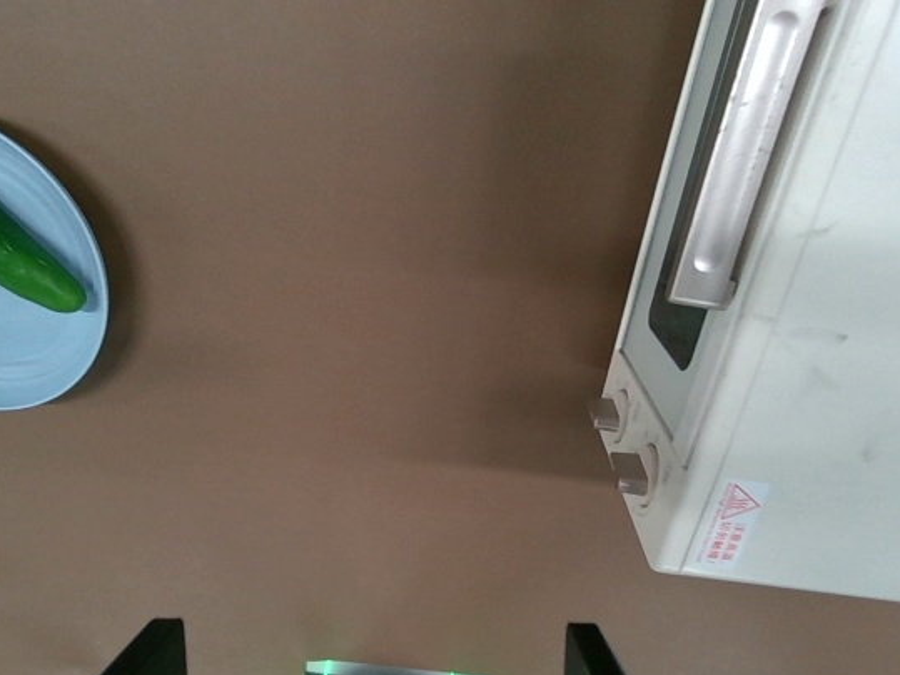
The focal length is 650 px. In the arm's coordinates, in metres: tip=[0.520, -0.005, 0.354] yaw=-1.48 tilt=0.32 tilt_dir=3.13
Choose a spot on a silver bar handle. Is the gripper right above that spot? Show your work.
Silver bar handle: pixel (742, 121)
Going straight down, the gripper lands at: (430, 267)
Gap right in the picture ≈ 0.131 m
Gap up in the picture ≈ 0.105 m
Picture right, in the arm's axes = (cos(yaw), sin(yaw)) = (cos(-1.48), sin(-1.48)) = (0.091, -0.996)
Picture up, in the arm's axes = (-sin(yaw), cos(yaw)) = (0.996, 0.091)
Move = gap right × picture right + gap up × picture up = 0.131 × (0.091, -0.996) + 0.105 × (0.996, 0.091) = (0.117, -0.121) m
Target = tip + move = (0.520, -0.005) + (0.117, -0.121) = (0.637, -0.126) m
Distance to move = √(0.117² + (-0.121)²) = 0.168 m
Lined up (within 0.02 m)? 0.168 ≥ 0.02, so no
